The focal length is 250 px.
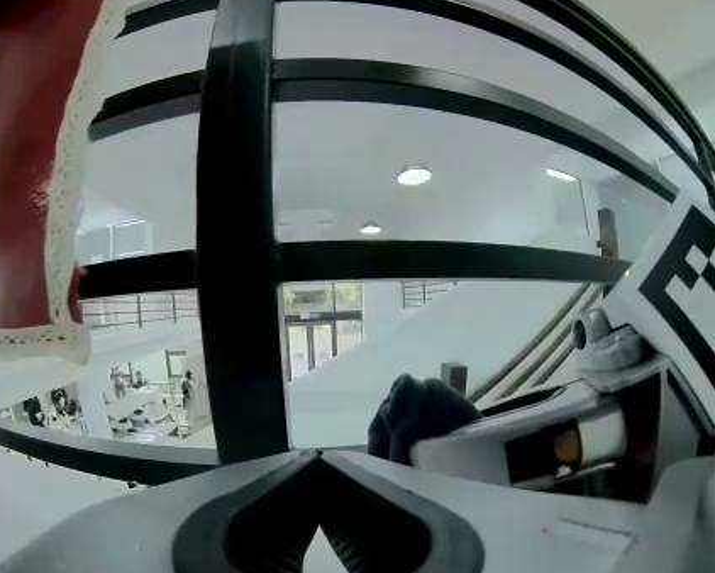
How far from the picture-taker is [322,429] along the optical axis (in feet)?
5.179

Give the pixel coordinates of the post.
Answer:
(243,238)

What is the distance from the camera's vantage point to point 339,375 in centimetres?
164.2

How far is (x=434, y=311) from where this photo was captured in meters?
1.795

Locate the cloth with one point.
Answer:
(421, 416)

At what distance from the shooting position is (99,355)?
6.662 ft

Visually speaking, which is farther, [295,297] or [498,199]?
[295,297]

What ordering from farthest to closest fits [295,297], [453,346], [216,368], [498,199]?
[295,297] > [498,199] > [453,346] > [216,368]

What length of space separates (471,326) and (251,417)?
6.215ft

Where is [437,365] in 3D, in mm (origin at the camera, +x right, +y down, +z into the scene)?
(580, 542, 1756)

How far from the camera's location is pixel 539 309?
6.381 feet

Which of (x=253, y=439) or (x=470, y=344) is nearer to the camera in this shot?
(x=253, y=439)

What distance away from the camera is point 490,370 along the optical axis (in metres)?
1.815

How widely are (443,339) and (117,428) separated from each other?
4.206 m

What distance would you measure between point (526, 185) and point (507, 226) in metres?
0.714

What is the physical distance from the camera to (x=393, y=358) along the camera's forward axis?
1712mm

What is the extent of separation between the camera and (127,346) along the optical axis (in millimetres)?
2574

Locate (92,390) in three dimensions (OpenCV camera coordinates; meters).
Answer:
(-3.060, 1.123, 1.871)

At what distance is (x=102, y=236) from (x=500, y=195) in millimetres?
7134
